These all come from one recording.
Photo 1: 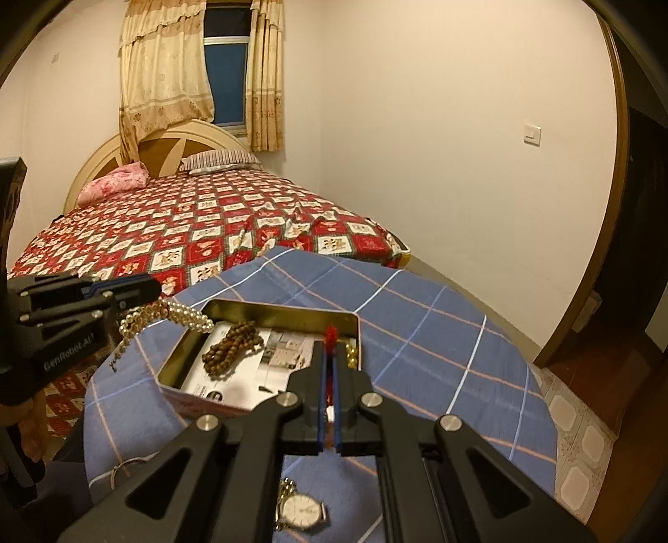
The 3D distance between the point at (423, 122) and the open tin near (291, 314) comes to 1542mm.
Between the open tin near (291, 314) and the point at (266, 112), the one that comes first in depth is the open tin near (291, 314).
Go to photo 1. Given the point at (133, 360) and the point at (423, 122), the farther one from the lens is the point at (423, 122).
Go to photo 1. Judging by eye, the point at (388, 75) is 1322mm from the camera.
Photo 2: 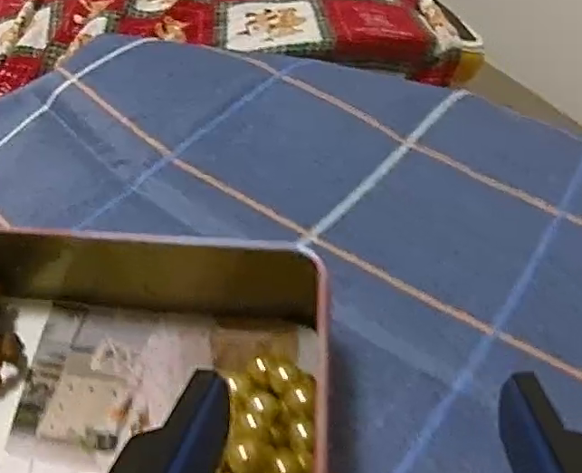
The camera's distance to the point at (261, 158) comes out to 292mm.
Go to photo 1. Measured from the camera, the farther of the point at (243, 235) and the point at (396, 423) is the point at (243, 235).
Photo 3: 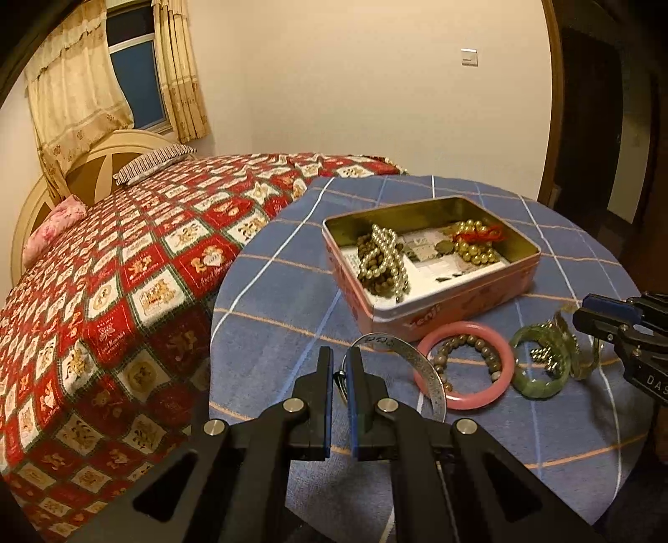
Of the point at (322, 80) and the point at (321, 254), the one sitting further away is the point at (322, 80).
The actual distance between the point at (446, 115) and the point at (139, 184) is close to 1894mm.
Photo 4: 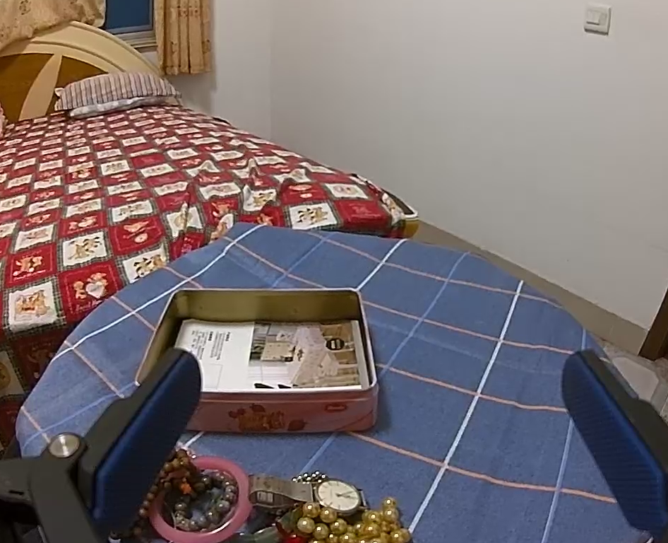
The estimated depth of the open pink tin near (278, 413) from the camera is 333mm.
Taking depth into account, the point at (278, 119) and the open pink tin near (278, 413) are 2555mm apart.
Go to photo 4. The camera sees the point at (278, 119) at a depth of 2631mm.
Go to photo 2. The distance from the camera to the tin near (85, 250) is 195mm.
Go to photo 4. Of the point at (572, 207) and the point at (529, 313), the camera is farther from the point at (572, 207).
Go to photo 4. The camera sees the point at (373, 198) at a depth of 859mm.
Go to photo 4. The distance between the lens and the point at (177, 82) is 2263mm.
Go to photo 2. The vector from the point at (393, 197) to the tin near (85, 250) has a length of 153mm.
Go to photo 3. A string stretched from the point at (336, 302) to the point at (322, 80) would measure 1822mm.
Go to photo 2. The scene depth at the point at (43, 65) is 375mm.
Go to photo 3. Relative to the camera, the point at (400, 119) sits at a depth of 1253mm.
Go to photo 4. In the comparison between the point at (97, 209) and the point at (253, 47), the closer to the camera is the point at (97, 209).
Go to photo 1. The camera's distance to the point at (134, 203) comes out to 1051mm.
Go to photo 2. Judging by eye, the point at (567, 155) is 301mm from the camera.
